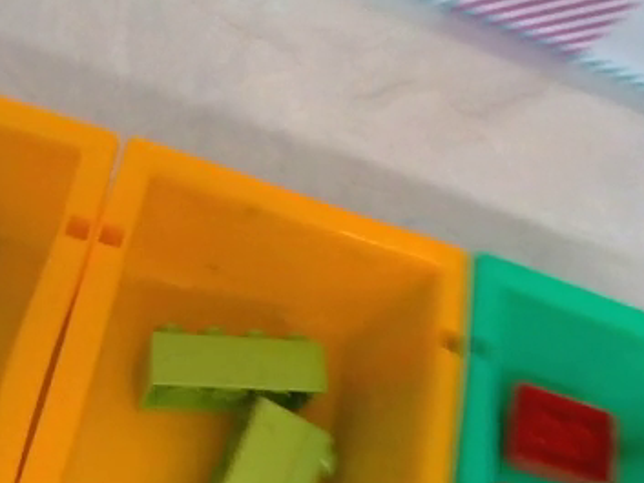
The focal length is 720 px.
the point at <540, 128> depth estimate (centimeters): 40.3
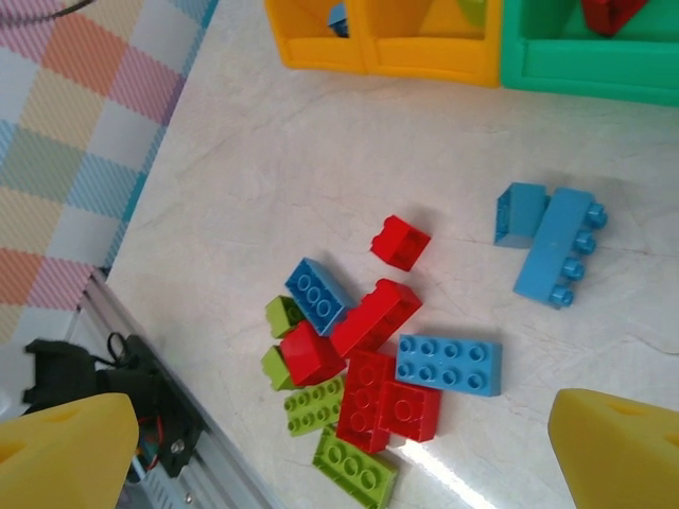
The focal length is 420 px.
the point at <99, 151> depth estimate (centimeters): 64.0
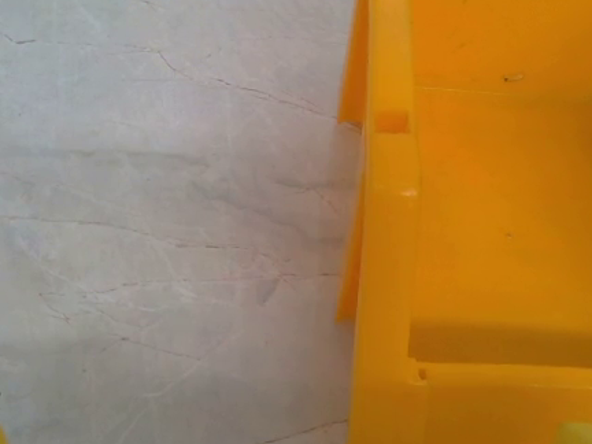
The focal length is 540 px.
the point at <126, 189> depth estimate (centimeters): 19.8
